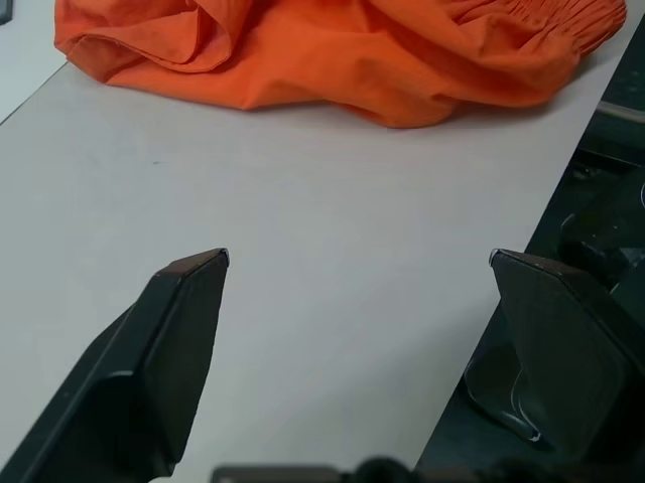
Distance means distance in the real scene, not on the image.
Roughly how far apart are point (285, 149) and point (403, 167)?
7.0 cm

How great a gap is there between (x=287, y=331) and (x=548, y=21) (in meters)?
0.200

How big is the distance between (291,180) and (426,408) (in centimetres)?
13.5

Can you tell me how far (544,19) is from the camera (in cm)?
19.6

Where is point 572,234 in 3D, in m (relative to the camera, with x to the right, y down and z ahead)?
(0.391, -0.012, 0.613)

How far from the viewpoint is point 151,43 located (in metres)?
0.269

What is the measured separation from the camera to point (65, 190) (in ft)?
0.842

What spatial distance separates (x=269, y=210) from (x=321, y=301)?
2.43 inches

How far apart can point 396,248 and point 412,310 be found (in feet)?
0.106

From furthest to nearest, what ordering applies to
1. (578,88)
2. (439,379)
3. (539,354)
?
1. (578,88)
2. (439,379)
3. (539,354)

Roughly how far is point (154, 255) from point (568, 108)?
0.776 ft

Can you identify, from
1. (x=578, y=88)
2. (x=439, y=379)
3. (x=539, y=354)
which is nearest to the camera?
(x=539, y=354)

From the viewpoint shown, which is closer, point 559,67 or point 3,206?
point 559,67

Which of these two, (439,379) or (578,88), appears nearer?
(439,379)

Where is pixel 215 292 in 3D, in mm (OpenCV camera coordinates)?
(-25, 11, 92)

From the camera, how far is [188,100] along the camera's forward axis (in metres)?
0.271

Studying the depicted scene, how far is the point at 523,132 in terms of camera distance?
207mm

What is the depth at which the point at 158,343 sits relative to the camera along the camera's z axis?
62 mm

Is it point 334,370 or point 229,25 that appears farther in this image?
point 229,25

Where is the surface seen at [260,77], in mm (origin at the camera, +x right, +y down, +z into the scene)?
(-37, -98, 235)

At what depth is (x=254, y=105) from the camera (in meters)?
0.247

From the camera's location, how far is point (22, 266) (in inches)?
9.21

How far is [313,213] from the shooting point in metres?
0.210
